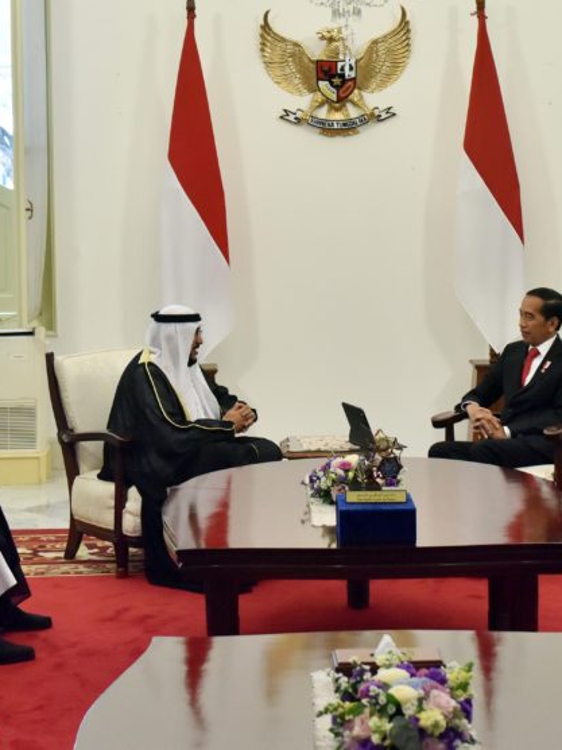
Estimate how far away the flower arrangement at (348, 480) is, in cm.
484.4
